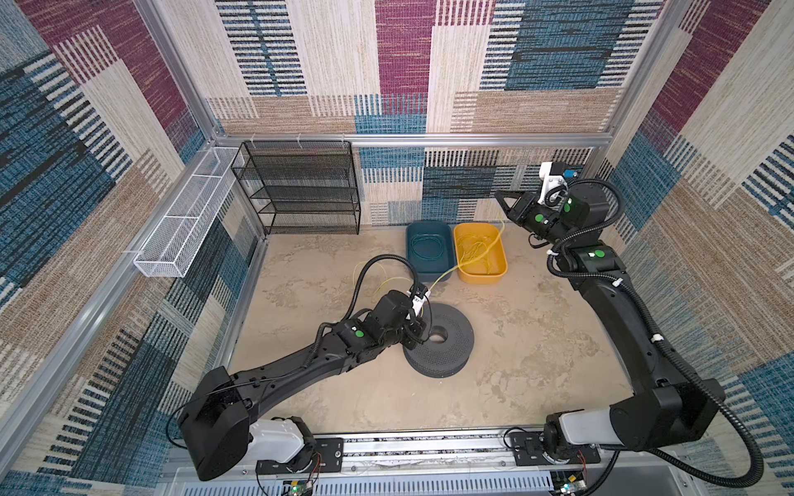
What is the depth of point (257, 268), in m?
1.137
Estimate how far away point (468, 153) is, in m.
1.048
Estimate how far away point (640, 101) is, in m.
0.877
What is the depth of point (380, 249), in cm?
116.7
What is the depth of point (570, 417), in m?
0.627
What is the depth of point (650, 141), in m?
0.836
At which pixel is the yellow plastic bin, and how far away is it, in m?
(480, 249), 1.131 m
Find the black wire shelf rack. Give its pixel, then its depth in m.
(292, 187), 1.122 m
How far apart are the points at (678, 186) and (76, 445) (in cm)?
133.6
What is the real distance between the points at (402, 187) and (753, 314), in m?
0.934
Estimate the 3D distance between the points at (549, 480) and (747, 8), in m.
1.044
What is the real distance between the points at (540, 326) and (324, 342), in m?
0.709
